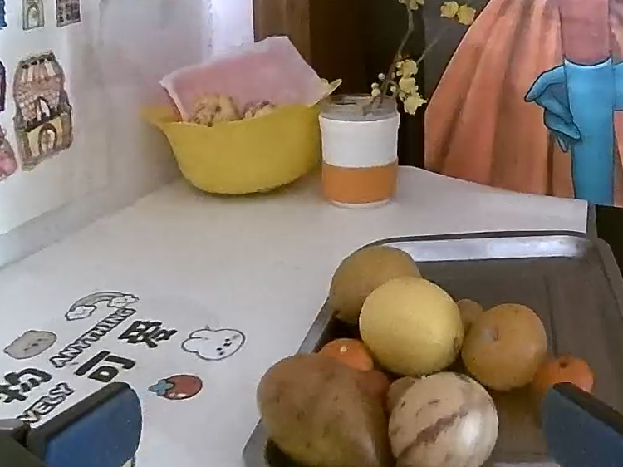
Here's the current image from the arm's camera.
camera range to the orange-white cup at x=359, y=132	24.1 in.
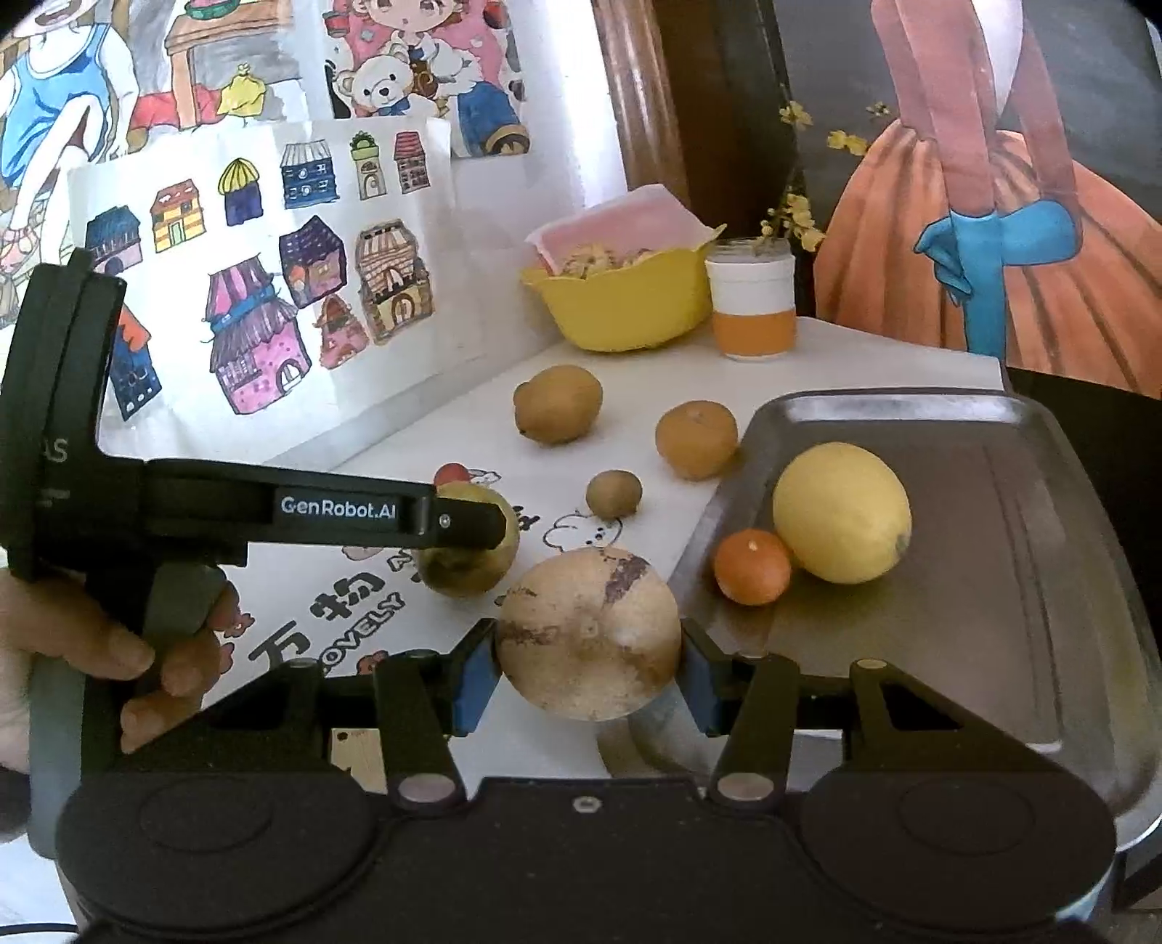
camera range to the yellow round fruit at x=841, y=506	7.5 in.
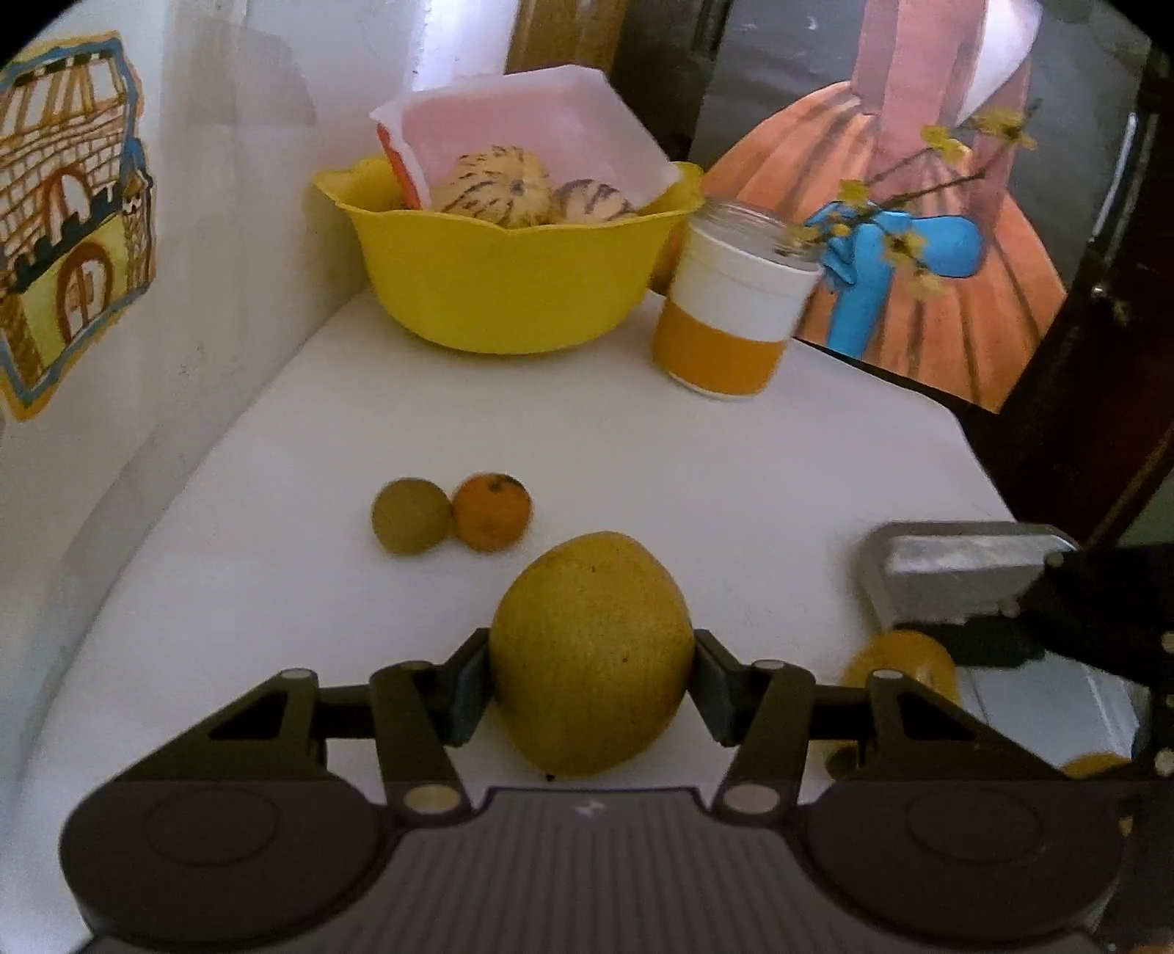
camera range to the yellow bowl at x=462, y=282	9.0 in.
